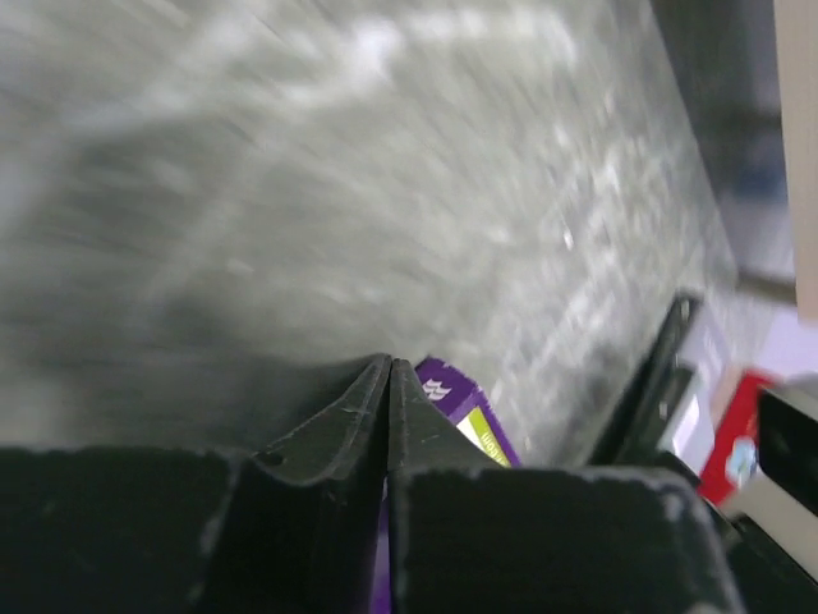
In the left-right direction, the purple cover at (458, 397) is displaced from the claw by 0.021 metres right.
